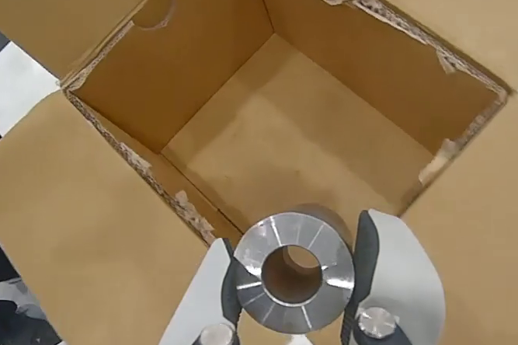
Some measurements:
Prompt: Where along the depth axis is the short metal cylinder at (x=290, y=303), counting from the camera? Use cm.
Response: roughly 11.1 cm

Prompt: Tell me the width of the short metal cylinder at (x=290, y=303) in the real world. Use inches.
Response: roughly 1.4 in

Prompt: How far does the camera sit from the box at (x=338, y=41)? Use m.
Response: roughly 0.390 m

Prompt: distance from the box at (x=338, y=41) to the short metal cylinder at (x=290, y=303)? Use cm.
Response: roughly 35.6 cm

